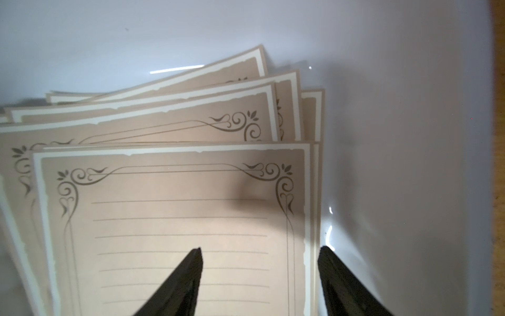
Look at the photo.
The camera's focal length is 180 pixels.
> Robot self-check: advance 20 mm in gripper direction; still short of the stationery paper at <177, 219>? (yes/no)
yes
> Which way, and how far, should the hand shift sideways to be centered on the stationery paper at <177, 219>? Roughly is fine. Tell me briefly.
Around 56 mm to the left.
